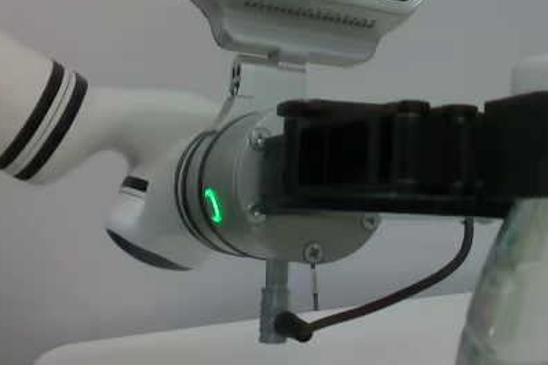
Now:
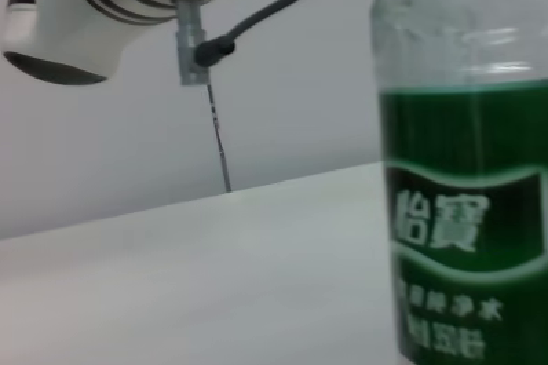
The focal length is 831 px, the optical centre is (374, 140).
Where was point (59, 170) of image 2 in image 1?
[157, 273]
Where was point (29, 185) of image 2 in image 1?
[128, 286]
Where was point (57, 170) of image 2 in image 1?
[155, 273]
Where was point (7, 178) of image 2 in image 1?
[109, 278]
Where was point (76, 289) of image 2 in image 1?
out of view
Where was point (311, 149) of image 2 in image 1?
[397, 272]
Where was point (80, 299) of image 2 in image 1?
out of view
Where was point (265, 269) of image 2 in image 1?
out of view
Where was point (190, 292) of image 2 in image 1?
out of view
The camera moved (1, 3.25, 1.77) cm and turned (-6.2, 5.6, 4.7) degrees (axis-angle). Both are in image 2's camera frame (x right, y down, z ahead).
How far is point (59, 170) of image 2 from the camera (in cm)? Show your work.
Match in image 1: (157, 273)
Lens distortion: small
Without the rotation = (157, 273) rotated by (6.2, -5.6, -4.7) degrees = (79, 206)
Disparity in y = 206 − 170 = 36 px
Pixels from centre = 206 − 140 = 66 px
Depth = (focal length × move down − pixels from centre × move ahead) / disparity = (831 × 3.25 − 66 × 1.77) / 36 = (2700.75 − 116.82) / 36 = 2583.93 / 36 = 71.8 cm
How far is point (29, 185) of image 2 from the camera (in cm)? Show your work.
Match in image 1: (128, 286)
Lens distortion: small
Without the rotation = (128, 286) rotated by (6.2, -5.6, -4.7) degrees = (51, 221)
Disparity in y = 221 − 185 = 36 px
Pixels from centre = 221 − 140 = 81 px
Depth = (focal length × move down − pixels from centre × move ahead) / disparity = (831 × 3.25 − 81 × 1.77) / 36 = (2700.75 − 143.37) / 36 = 2557.38 / 36 = 71.0 cm
